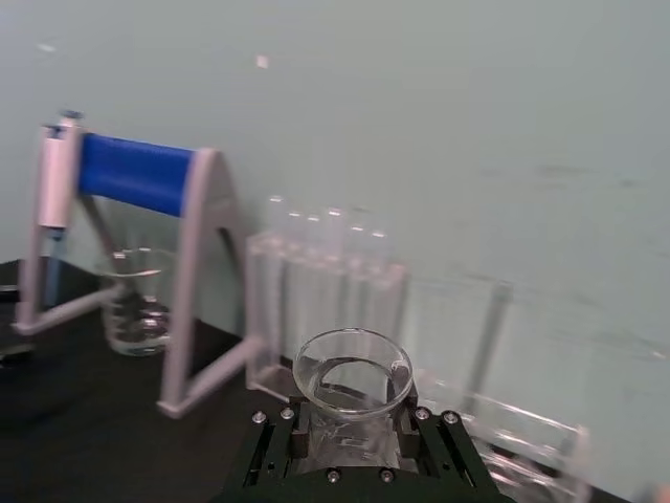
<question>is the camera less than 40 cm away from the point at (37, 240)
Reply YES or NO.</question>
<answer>NO.</answer>
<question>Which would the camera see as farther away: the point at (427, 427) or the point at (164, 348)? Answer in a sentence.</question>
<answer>That's the point at (164, 348).</answer>
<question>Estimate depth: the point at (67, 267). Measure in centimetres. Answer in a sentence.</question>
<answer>It's 75.4 cm away.</answer>
